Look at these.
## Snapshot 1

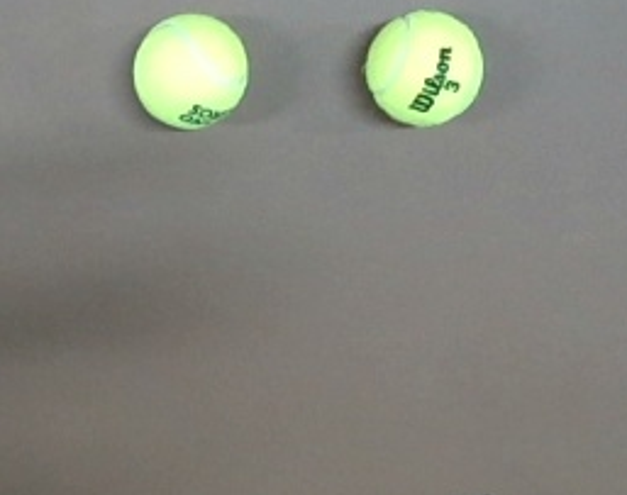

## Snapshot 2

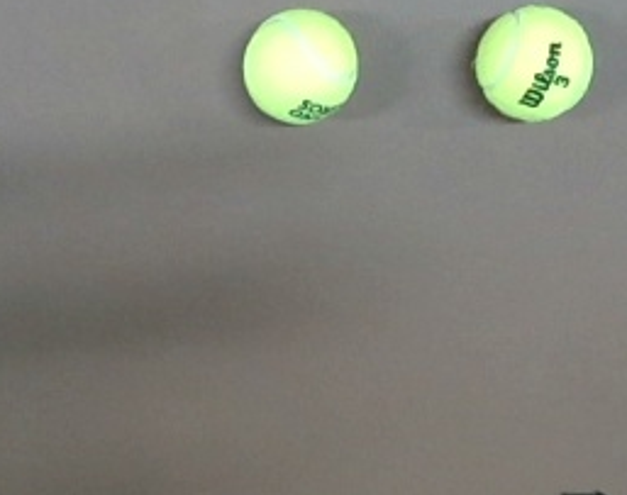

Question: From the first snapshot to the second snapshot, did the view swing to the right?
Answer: No

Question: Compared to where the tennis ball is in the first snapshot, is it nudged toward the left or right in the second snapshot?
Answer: Right

